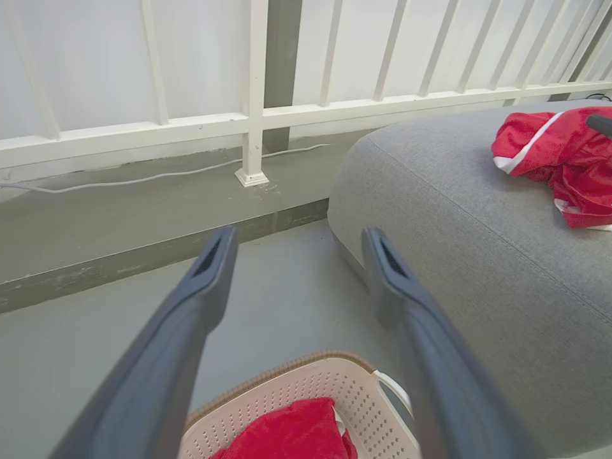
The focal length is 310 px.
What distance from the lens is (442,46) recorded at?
0.880 metres

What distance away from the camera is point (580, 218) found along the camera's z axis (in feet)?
1.239

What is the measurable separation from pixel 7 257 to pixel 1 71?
15.99 inches

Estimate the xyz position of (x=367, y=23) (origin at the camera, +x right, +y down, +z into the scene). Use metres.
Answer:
(0.194, -0.649, 0.958)

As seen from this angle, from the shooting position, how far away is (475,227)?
418 millimetres

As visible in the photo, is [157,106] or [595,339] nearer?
[595,339]

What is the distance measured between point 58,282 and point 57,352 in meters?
0.130

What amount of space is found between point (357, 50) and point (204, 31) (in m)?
0.503

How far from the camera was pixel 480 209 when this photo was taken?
426mm

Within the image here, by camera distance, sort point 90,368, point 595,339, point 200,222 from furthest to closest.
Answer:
1. point 200,222
2. point 90,368
3. point 595,339

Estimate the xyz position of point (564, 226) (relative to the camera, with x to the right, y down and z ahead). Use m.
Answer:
(0.320, -0.004, 0.392)

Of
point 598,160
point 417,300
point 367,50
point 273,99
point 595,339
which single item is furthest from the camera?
point 367,50

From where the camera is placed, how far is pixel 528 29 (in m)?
1.165

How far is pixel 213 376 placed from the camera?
0.524 metres

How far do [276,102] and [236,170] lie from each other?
0.254 metres

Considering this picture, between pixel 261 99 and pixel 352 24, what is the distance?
1.540 ft

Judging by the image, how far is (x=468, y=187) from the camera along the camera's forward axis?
44.9 centimetres

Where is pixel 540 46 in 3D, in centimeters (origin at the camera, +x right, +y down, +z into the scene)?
(91.1, -71.1, 119.1)

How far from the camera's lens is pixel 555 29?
120.8 centimetres

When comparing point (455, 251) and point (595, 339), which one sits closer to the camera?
point (595, 339)

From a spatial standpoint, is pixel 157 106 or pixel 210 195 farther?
pixel 210 195

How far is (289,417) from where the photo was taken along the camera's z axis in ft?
1.527

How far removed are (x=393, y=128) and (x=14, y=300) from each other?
767mm
